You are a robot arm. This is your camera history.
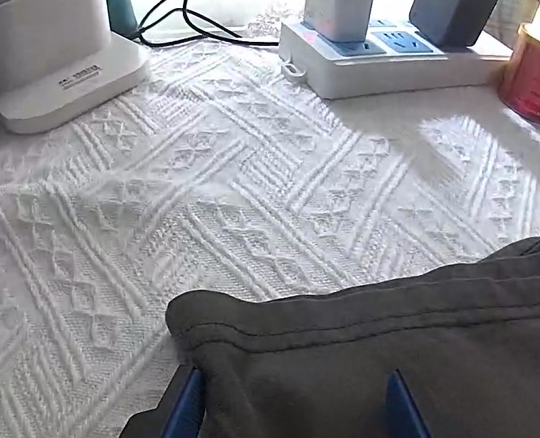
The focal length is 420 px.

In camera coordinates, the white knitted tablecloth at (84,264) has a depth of 144 millimeters.
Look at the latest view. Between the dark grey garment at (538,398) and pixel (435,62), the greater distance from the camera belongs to pixel (435,62).
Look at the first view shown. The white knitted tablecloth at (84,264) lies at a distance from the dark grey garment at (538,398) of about 171 millimeters.
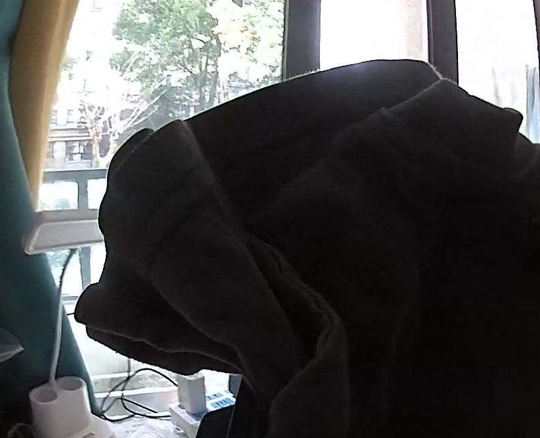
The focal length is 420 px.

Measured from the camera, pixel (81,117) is 604 millimeters away.
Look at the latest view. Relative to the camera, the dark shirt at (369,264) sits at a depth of 114 millimeters.
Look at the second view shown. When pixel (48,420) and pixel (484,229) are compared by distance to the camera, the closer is pixel (484,229).
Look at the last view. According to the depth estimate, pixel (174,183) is 103 millimeters from the camera.
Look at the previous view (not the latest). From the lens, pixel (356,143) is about 213 millimeters away.
